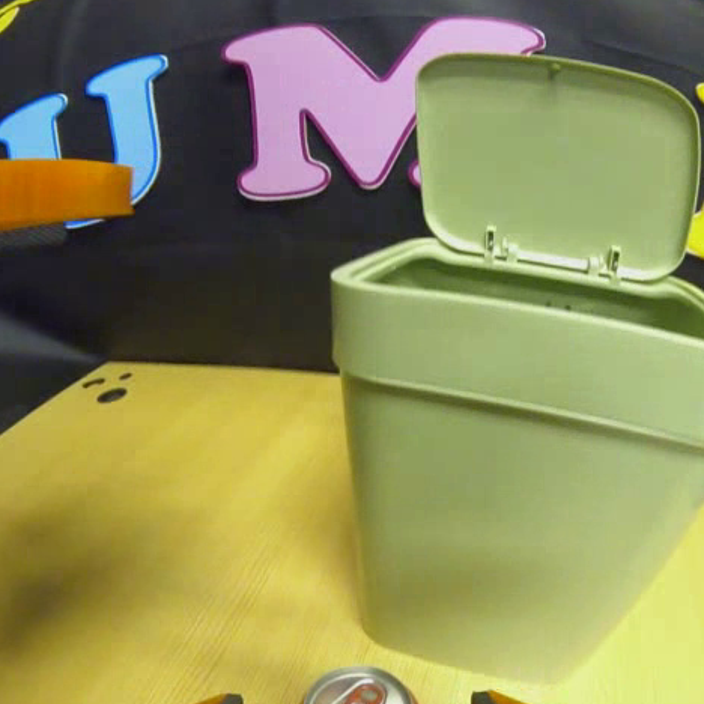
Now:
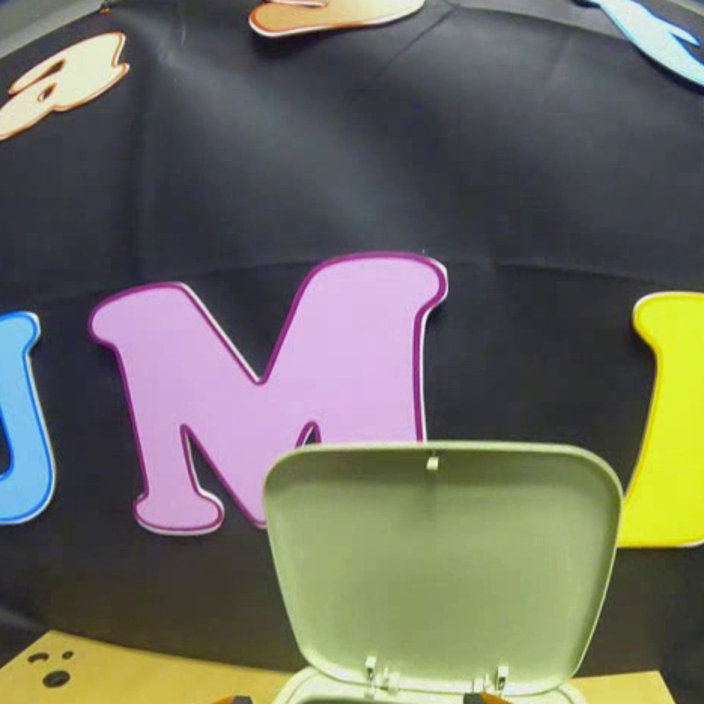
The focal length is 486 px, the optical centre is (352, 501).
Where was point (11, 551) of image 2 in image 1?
[92, 259]
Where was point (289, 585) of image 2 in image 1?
[424, 157]
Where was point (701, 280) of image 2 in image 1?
out of view
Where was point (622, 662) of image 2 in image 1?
hidden
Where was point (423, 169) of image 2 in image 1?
out of view
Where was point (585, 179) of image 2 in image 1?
out of view
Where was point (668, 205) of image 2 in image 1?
out of view
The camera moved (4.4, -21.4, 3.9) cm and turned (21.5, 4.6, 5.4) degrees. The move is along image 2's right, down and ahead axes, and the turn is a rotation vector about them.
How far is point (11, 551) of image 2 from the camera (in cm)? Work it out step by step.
Same point in image 1: (92, 259)
Lens distortion: too large to triangulate
Depth by eye ≈ 60.3 cm
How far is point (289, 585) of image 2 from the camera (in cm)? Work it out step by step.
Same point in image 1: (424, 157)
Lens distortion: too large to triangulate
Depth by eye ≈ 28.7 cm
